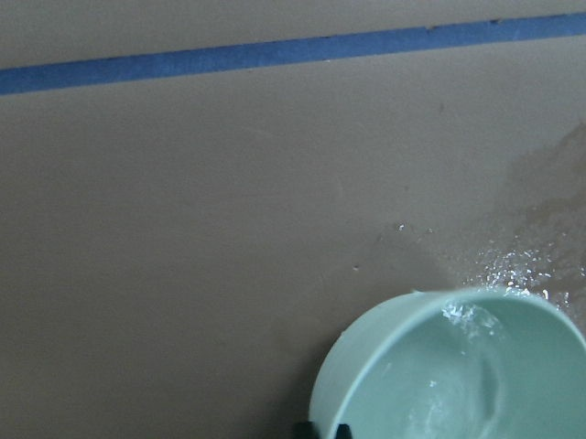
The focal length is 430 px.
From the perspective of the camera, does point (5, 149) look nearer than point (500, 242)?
Yes

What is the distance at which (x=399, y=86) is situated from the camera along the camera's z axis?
0.18 metres

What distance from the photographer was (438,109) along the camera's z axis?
0.19 m

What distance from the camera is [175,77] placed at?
0.17 m

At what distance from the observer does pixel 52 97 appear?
166 mm

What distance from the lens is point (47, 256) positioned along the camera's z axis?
171mm

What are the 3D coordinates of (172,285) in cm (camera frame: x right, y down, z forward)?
(-5.1, 2.7, 17.9)

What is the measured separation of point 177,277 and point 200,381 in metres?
0.05

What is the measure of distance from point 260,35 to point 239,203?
7.0 centimetres

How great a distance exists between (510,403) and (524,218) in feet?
0.28

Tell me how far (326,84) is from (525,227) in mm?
114

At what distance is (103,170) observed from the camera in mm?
171

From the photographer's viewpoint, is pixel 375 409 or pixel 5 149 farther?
pixel 375 409

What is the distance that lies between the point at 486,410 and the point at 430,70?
0.511ft

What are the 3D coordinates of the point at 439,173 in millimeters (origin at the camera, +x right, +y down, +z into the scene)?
(66, -22, 191)

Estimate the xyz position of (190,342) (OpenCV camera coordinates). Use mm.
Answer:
(-44, 52, 183)

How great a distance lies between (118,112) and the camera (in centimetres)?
17.0

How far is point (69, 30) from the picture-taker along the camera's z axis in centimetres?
16.5

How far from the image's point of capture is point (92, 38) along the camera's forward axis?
0.545 feet

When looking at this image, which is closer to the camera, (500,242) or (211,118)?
(211,118)

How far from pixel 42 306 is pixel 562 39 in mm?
255
